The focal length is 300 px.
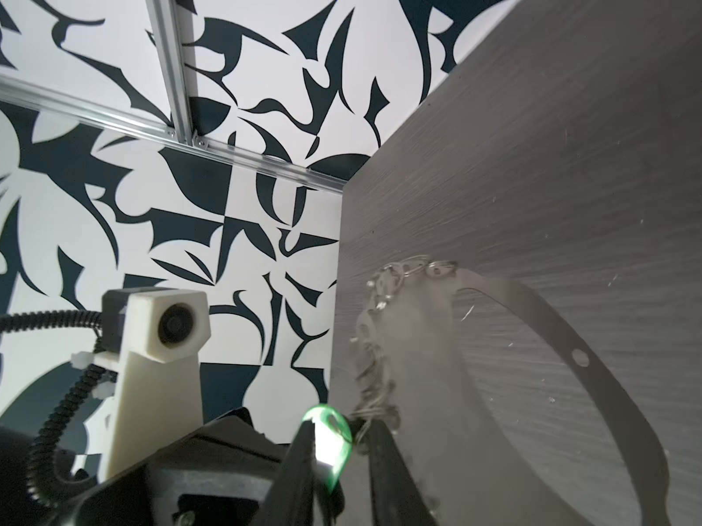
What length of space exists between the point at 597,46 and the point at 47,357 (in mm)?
915

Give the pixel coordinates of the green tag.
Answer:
[329,437]

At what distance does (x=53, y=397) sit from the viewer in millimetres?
544

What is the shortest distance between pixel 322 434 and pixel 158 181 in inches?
30.28

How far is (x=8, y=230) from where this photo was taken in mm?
558

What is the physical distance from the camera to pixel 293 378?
0.73 meters

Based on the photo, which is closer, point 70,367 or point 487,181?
point 487,181

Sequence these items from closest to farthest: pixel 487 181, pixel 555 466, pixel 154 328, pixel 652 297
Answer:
1. pixel 154 328
2. pixel 652 297
3. pixel 555 466
4. pixel 487 181

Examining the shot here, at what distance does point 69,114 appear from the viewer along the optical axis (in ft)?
2.03

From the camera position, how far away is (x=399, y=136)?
565 mm

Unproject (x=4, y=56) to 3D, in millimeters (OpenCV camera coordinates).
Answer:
(-622, -350, 517)

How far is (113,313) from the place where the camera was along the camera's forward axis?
14.2cm

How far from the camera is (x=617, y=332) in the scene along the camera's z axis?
0.21m

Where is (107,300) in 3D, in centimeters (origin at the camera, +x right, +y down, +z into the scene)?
(-12.2, 1.8, 14.3)

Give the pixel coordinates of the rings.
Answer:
(375, 364)

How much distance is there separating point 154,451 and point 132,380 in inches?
1.46

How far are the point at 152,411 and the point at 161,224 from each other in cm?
64.0

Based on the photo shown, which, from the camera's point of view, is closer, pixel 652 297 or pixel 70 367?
pixel 652 297

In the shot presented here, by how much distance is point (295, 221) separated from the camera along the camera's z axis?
80.3 centimetres
